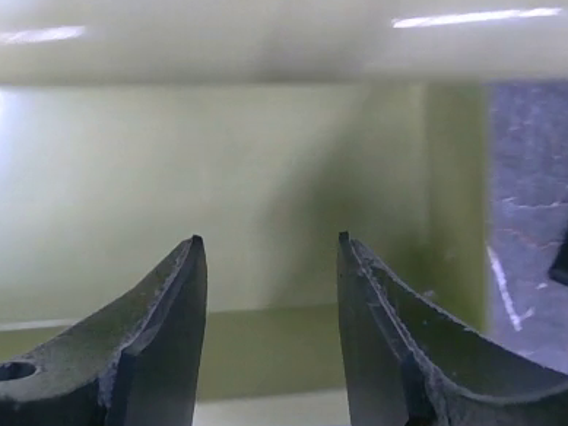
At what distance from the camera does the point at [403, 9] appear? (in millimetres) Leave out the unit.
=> 93
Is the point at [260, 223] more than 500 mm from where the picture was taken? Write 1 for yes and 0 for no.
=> 0
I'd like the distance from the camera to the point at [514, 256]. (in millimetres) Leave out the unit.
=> 297
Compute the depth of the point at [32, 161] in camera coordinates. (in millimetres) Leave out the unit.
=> 203
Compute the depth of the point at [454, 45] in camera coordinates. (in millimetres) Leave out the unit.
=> 98
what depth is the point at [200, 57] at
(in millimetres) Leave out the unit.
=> 97
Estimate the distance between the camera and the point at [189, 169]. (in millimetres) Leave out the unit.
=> 207
